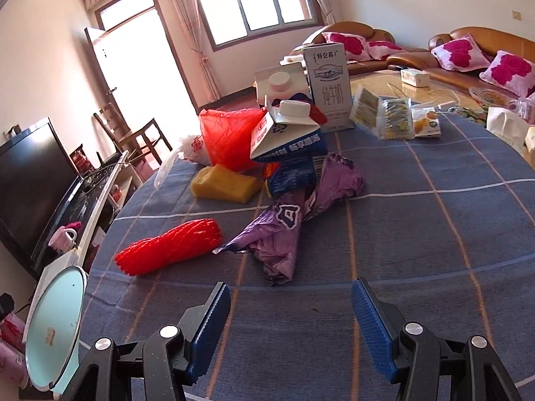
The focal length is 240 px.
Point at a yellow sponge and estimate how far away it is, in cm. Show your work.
Location: (217, 183)
Edges: (224, 200), (228, 169)
Size in the image = sqrt((228 - 224)^2 + (200 - 169)^2) = 31 px
True size ≈ 3.5 cm
Depth = focal length * true size / size in the image = 240 * 3.5 / 31 = 27.1 cm
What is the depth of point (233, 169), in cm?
27.4
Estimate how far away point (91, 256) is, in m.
0.74
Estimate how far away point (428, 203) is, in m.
0.19
